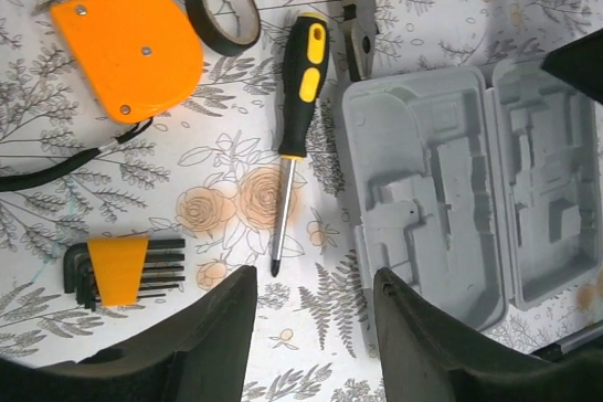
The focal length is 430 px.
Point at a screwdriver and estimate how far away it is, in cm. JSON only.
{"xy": [305, 61], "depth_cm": 24.1}
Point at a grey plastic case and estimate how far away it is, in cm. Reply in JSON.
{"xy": [472, 180], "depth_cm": 32.3}
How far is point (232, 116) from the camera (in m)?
0.250
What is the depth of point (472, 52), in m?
0.329
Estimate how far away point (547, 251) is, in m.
0.386
